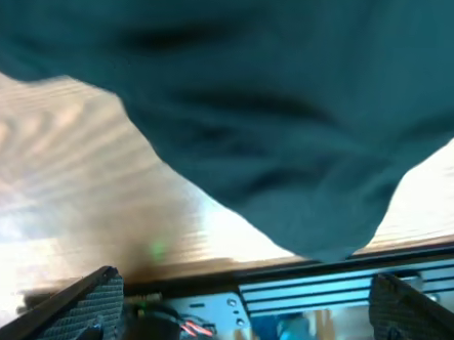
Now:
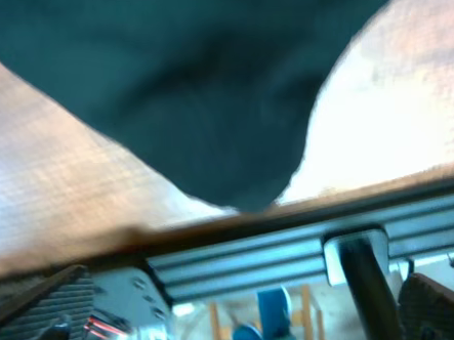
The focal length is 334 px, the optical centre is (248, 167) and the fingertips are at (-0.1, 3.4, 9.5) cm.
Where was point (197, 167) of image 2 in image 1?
[294, 233]
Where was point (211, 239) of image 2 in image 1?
[289, 273]
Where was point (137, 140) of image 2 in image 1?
[252, 212]
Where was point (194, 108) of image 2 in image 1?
[298, 197]
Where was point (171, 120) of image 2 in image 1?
[280, 202]
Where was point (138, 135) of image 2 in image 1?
[254, 209]
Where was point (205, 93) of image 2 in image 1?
[311, 190]
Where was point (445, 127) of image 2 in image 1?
out of view
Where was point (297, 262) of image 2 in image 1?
[350, 292]
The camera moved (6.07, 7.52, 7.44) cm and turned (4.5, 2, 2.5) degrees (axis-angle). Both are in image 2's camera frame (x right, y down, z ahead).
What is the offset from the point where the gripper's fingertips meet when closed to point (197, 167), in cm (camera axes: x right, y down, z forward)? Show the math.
In image 1: (294, 233)
Lens distortion: small
Corrected for the turn = (294, 233) rotated by (-4.5, -2, -2.5) degrees = (286, 259)
Disparity in y = 259 − 167 = 92 px
Pixels from centre = 259 − 167 = 92 px
Depth = (focal length × move down − pixels from centre × move ahead) ÷ disparity = (334 × 7.52 − 92 × 7.44) ÷ 92 = (2511.68 − 684.48) ÷ 92 = 1827.2 ÷ 92 = 19.9 cm
Right of the camera = (x − centre x) × depth ÷ focal length = (197 − 248) × 19.9 ÷ 334 = -3.0 cm
Down from the camera = (y − centre y) × depth ÷ focal length = (167 − 167) × 19.9 ÷ 334 = 0.0 cm
From the fingertips = (right, down, depth) − fingertips = (-3.0, 0.0, 19.9) − (-0.1, 3.4, 9.5) = (-2.9, -3.4, 10.4) cm
Would the fingertips close on that exact spot? no
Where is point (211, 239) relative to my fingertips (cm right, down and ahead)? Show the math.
In image 1: (289, 273)
Lens distortion: small
Corrected for the turn = (289, 273) rotated by (-4.5, -2, -2.5) degrees = (283, 300)
Disparity in x = 283 − 211 = 72 px
Pixels from centre = 283 − 248 = 35 px
Depth = (focal length × move right − pixels from centre × move ahead) ÷ disparity = (334 × 6.07 − 35 × 7.44) ÷ 72 = (2027.38 − 260.4) ÷ 72 = 1766.98 ÷ 72 = 24.5 cm
Right of the camera = (x − centre x) × depth ÷ focal length = (211 − 248) × 24.5 ÷ 334 = -2.7 cm
Down from the camera = (y − centre y) × depth ÷ focal length = (239 − 167) × 24.5 ÷ 334 = 5.3 cm
From the fingertips = (right, down, depth) − fingertips = (-2.7, 5.3, 24.5) − (-0.1, 3.4, 9.5) = (-2.6, 1.9, 15.0) cm
Would the fingertips close on that exact spot? no
